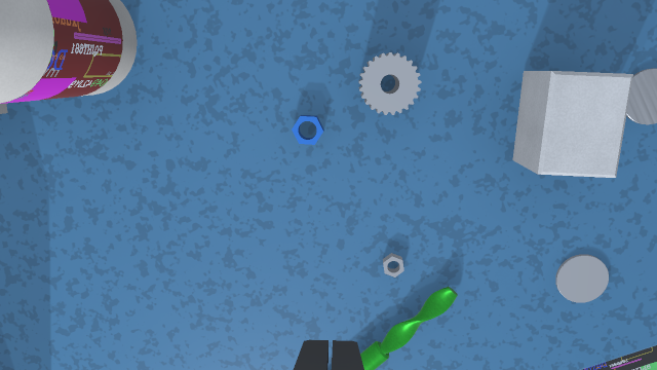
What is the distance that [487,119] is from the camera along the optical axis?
0.775 feet

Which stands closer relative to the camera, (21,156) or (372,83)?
(372,83)

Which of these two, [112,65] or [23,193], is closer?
[112,65]

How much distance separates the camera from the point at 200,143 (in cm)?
24.5

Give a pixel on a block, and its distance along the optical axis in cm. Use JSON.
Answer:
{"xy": [572, 122], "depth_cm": 20.0}

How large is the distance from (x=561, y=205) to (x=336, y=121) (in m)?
0.114

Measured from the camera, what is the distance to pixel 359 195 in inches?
9.72

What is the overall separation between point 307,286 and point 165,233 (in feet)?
0.250

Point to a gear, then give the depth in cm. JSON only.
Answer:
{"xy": [402, 88], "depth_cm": 21.3}

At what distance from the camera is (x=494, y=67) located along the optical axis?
23.1cm

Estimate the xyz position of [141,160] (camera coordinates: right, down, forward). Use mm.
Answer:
(-91, -12, 248)

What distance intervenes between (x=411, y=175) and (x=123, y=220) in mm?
145

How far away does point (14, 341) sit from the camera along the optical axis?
0.898 ft

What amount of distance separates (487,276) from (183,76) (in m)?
0.176

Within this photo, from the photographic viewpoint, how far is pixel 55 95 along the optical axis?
0.199 m

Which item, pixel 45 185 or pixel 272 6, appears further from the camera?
pixel 45 185

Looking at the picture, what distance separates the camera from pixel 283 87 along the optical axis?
0.779ft

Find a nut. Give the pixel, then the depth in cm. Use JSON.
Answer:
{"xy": [301, 137], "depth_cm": 23.5}

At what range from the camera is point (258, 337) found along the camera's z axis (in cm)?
26.6

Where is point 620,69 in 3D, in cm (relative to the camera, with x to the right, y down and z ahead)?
(13.1, -5.2, 22.8)

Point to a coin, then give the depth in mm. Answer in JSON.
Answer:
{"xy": [582, 279], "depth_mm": 249}
